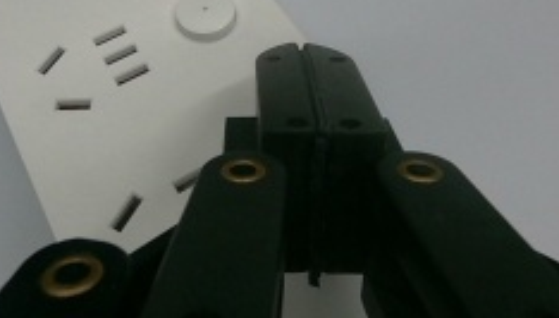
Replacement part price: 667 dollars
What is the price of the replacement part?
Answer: The replacement part costs 667 dollars.
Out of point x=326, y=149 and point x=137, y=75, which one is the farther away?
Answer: point x=137, y=75
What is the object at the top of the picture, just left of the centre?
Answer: It is a round white knob or button on a flat white panel.
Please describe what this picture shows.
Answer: A black gripper with brass-coloured rings at its joints is held closed over a white panel with dark slots and a round white knob, on a plain pale grey surface.
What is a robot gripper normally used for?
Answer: It is normally used for grasping, holding and moving objects.
